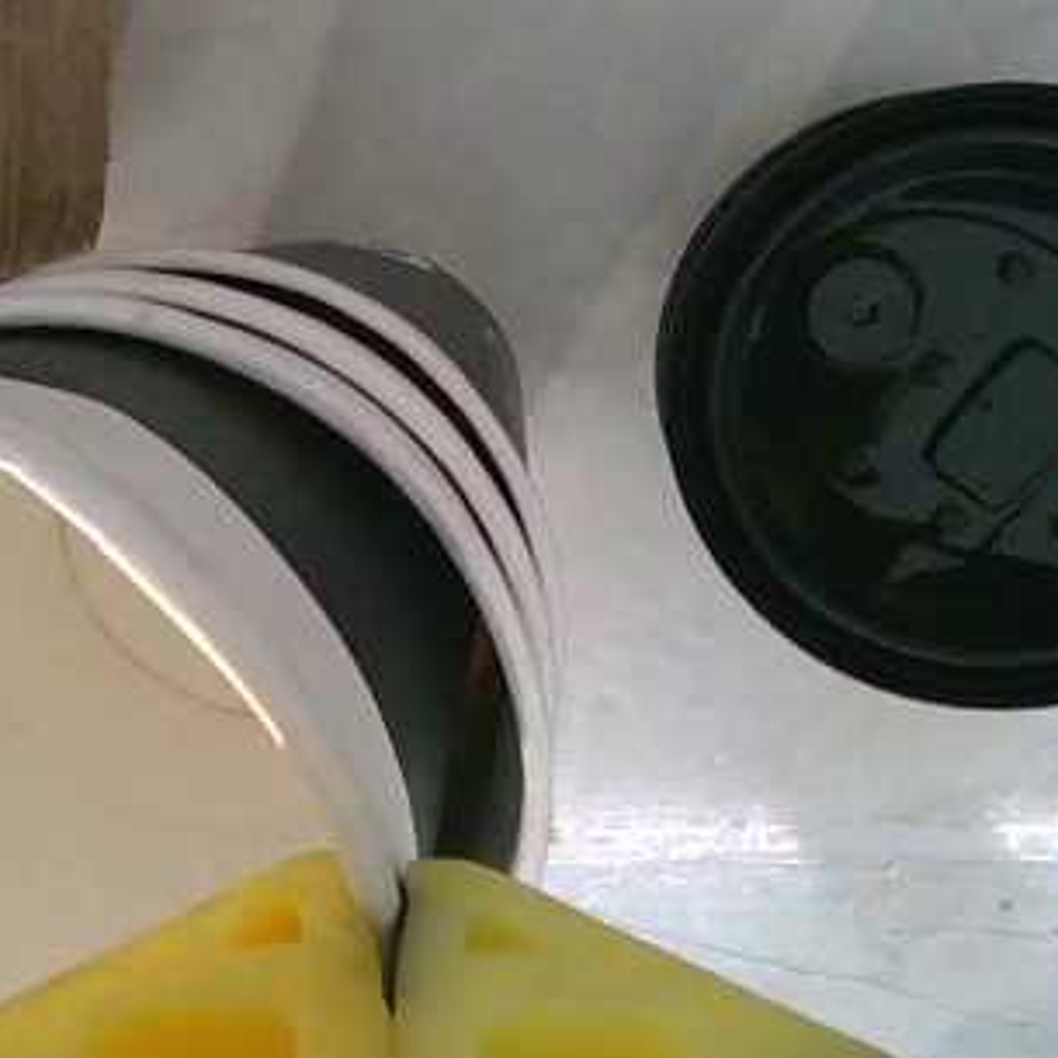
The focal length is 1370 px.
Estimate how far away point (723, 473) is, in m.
0.210
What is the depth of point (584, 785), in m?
0.278
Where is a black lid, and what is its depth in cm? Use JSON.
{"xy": [1011, 379], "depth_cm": 20.8}
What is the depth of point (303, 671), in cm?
8.4
